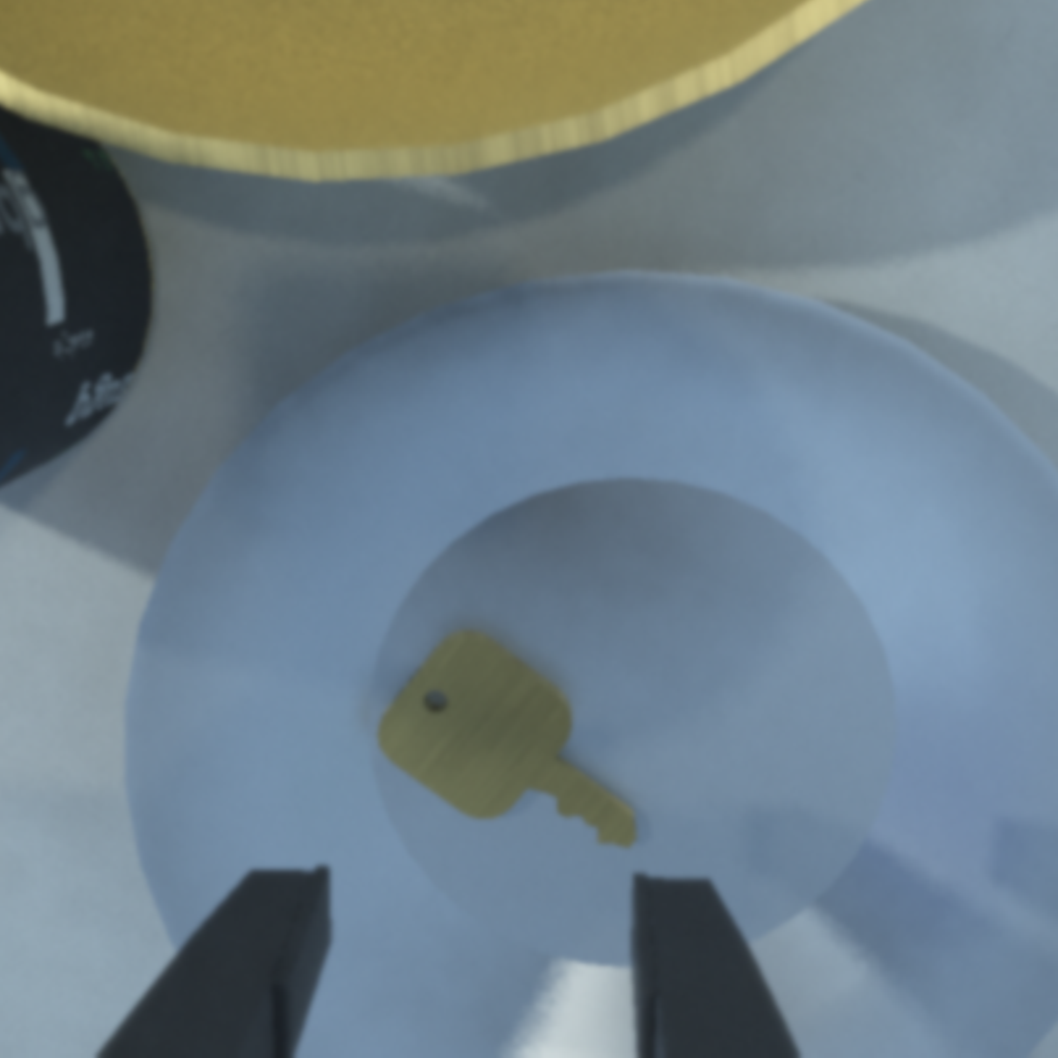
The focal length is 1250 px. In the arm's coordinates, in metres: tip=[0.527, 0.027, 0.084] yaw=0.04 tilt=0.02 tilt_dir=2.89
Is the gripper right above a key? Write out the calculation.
Key: pixel (494, 739)
Spot straight below the gripper: (521, 673)
Offset right in the picture ≈ -0.004 m
Offset up in the picture ≈ -0.011 m
Picture right, in the arm's axes = (cos(yaw), sin(yaw)) = (cos(0.04), sin(0.04)) = (0.999, 0.040)
Picture up, in the arm's axes = (-sin(yaw), cos(yaw)) = (-0.040, 0.999)
Move = offset right × picture right + offset up × picture up = -0.004 × (0.999, 0.040) + (-0.011) × (-0.040, 0.999) = (-0.004, -0.011) m
Goal = tip + move = (0.527, 0.027) + (-0.004, -0.011) = (0.523, 0.016) m
Length of the move = √((-0.004)² + (-0.011)²) = 0.012 m
Lined up (within 0.02 m)? 0.012 < 0.02, so yes
